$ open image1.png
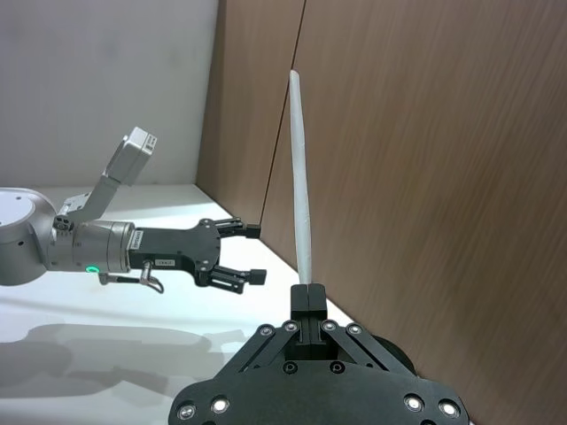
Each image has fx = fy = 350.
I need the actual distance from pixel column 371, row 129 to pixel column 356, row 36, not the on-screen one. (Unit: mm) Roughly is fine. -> Approx. 155mm
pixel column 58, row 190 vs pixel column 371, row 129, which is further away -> Pixel column 58, row 190
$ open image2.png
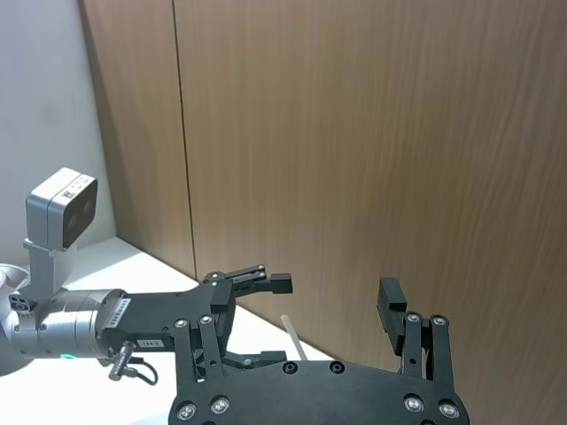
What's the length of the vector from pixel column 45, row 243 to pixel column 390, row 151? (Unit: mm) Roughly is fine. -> Approx. 355mm
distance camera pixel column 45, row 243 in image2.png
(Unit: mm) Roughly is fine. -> Approx. 224mm
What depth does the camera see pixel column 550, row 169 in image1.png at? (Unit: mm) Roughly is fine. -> Approx. 370mm
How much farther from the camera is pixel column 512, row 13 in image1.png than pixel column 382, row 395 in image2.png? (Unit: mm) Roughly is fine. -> 284mm
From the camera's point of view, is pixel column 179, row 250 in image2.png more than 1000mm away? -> No
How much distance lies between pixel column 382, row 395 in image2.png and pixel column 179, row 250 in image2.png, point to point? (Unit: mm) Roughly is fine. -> Approx. 753mm
